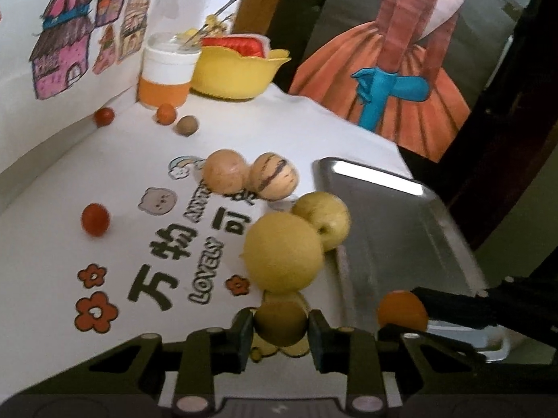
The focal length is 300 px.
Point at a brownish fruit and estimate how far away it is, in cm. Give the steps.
Position in the image: (224, 168)
Endpoints: (202, 171), (247, 171)
Apparent size = 247 - 202 = 45 px
Real size: about 4.4 cm
Depth = focal length * real size / apparent size = 300 * 4.4 / 45 = 29.3 cm
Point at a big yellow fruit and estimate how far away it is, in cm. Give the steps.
Position in the image: (282, 255)
Endpoints: (269, 212), (295, 290)
Apparent size = sqrt((295 - 269)^2 + (290 - 212)^2) = 82 px
Real size: about 5.9 cm
Depth = focal length * real size / apparent size = 300 * 5.9 / 82 = 21.6 cm
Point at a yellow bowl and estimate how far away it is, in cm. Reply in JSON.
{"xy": [224, 74], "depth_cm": 41.7}
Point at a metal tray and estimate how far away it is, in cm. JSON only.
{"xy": [403, 241], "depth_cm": 33.9}
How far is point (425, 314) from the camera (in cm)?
15.4
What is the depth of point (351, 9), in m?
0.627
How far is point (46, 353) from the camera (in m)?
0.132
